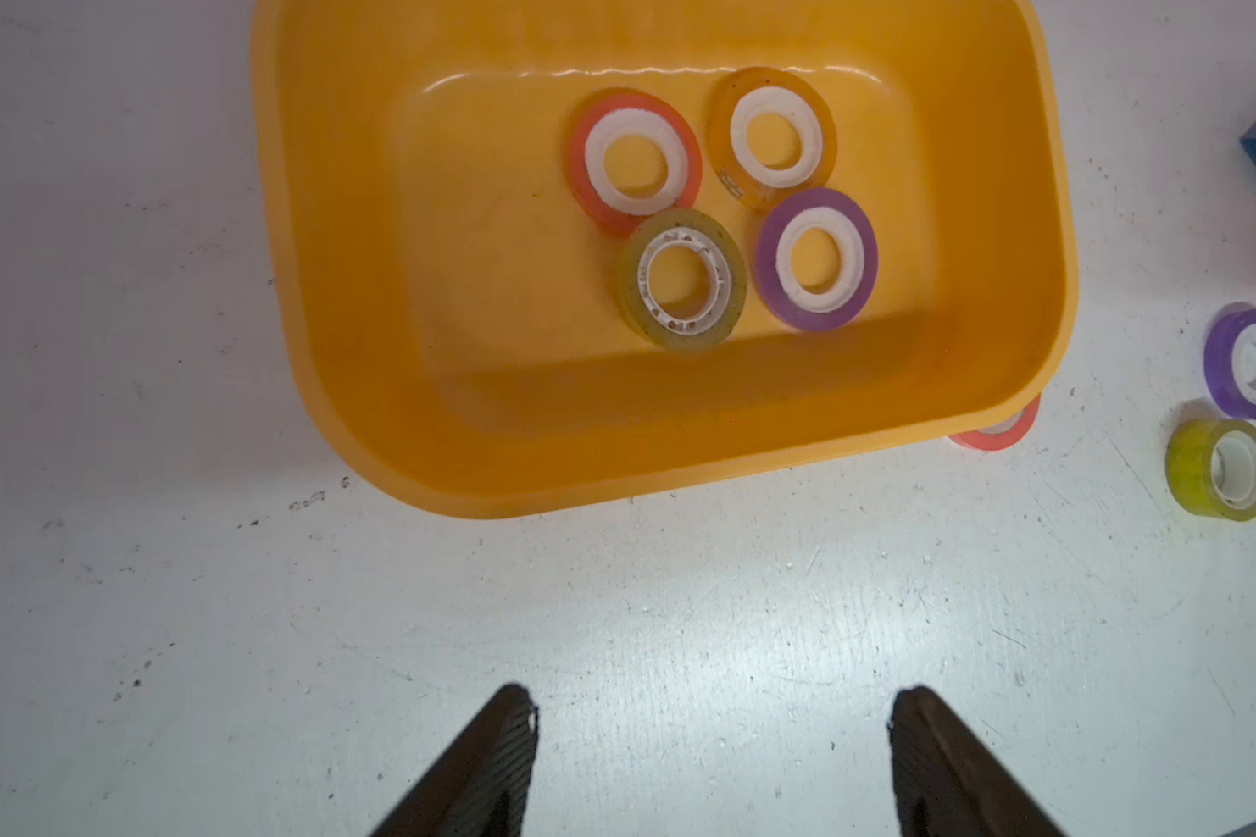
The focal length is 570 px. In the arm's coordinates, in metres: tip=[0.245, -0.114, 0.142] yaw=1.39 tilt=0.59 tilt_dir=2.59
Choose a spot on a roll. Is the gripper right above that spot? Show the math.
Roll: pixel (1219, 460)
Where the gripper would land: (629, 562)
Gap right in the image ≈ 0.284 m
Gap up in the image ≈ 0.035 m
Image right, in the arm's axes = (cos(yaw), sin(yaw)) = (cos(1.39), sin(1.39)) = (0.180, 0.984)
Image up, in the arm's axes = (-sin(yaw), cos(yaw)) = (-0.984, 0.180)
Move = gap right * image right + gap up * image up = 0.284 * (0.180, 0.984) + 0.035 * (-0.984, 0.180) = (0.017, 0.286) m
New position = tip + move = (0.245, -0.114) + (0.017, 0.286) = (0.262, 0.172) m
Distance to move = sqrt(0.017^2 + 0.286^2) = 0.287 m
Lined up (within 0.02 m)? 0.287 >= 0.02, so no
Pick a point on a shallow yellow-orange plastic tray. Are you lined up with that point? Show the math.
Shallow yellow-orange plastic tray: pixel (445, 19)
Where the gripper would land: (629, 562)
Gap right in the image ≈ -0.068 m
Gap up in the image ≈ 0.182 m
Image right, in the arm's axes = (cos(yaw), sin(yaw)) = (cos(1.39), sin(1.39)) = (0.180, 0.984)
Image up, in the arm's axes = (-sin(yaw), cos(yaw)) = (-0.984, 0.180)
Move = gap right * image right + gap up * image up = -0.068 * (0.180, 0.984) + 0.182 * (-0.984, 0.180) = (-0.191, -0.034) m
New position = tip + move = (0.245, -0.114) + (-0.191, -0.034) = (0.054, -0.148) m
Distance to move = sqrt((-0.191)^2 + (-0.034)^2) = 0.194 m
Lined up (within 0.02 m)? 0.194 >= 0.02, so no
